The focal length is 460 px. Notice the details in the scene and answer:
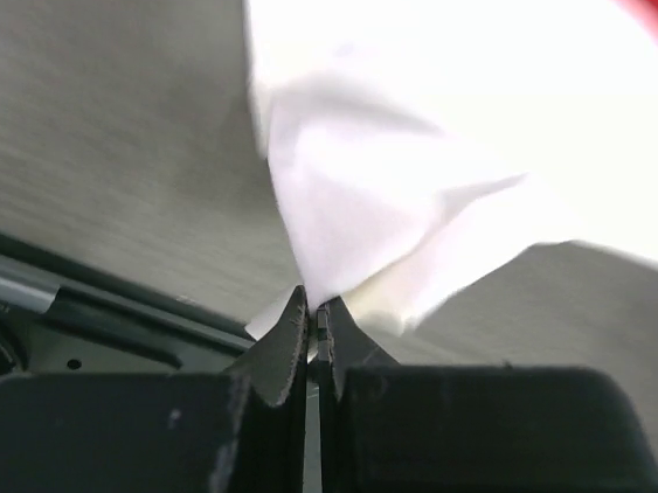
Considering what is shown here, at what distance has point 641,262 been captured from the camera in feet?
1.049

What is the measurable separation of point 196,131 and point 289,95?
0.043 meters

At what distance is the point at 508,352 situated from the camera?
1.032 feet

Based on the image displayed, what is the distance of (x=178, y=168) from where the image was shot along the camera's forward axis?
0.667 feet

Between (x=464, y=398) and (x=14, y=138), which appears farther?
(x=14, y=138)

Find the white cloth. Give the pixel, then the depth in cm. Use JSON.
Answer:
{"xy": [396, 186], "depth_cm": 21.8}

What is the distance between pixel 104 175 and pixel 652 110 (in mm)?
292

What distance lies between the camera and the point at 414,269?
233mm

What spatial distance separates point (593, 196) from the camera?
276 millimetres

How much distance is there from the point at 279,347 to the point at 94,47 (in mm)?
150

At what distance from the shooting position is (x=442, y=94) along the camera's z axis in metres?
0.211

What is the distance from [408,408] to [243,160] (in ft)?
0.625

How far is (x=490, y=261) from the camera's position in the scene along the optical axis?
10.11 inches

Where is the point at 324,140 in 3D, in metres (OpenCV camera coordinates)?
(-0.002, -0.046, 0.201)

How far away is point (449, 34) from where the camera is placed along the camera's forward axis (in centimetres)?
20.1

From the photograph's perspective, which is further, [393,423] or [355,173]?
[355,173]

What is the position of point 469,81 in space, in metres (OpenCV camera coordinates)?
(0.065, -0.077, 0.212)

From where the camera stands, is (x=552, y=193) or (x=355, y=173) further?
(x=552, y=193)
